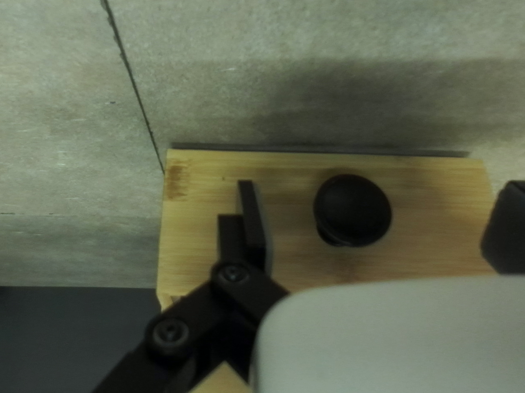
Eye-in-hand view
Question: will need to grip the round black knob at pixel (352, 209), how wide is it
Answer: 31 millimetres

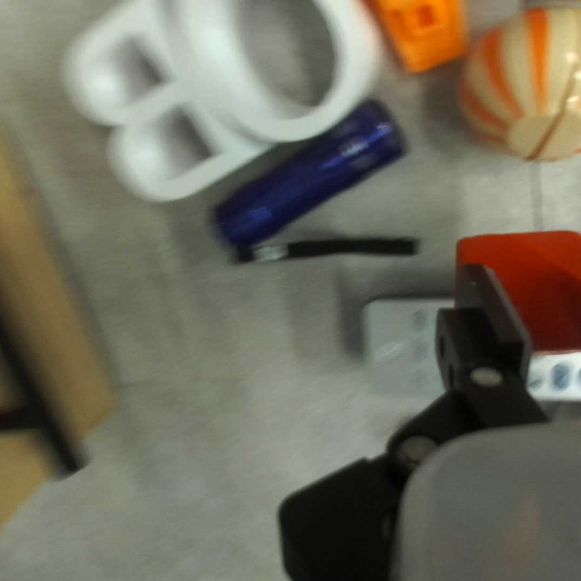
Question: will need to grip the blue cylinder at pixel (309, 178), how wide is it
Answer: 21 millimetres

